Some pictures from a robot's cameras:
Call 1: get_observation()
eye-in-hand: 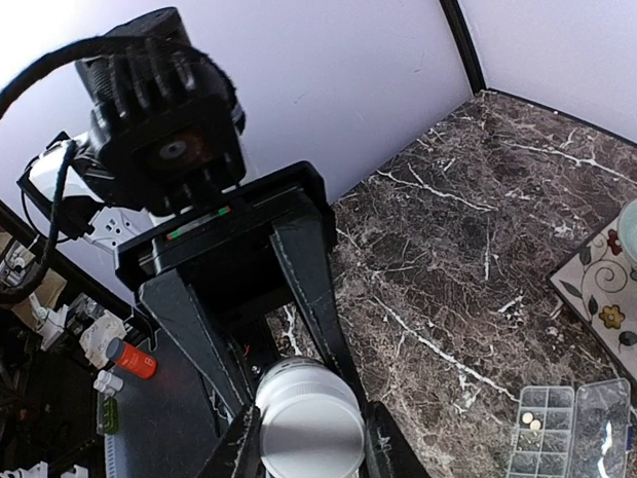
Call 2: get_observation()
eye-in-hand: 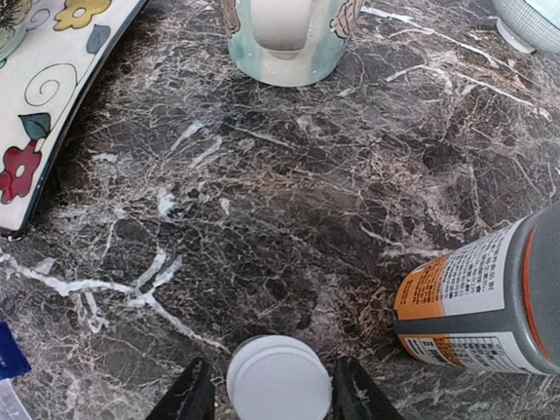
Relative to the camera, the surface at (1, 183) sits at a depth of 143 mm.
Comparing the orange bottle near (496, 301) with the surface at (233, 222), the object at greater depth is the surface at (233, 222).
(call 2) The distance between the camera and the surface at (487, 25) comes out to 252 mm.
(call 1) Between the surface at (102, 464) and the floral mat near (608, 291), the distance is 980 mm.
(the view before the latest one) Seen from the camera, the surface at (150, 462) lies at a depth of 522 mm.
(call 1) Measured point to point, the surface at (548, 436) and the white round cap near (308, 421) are 374 mm apart.
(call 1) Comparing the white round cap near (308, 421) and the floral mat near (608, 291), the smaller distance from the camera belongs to the white round cap.
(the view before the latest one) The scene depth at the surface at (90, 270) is 655 mm.
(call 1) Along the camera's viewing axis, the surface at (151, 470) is 508 mm out.
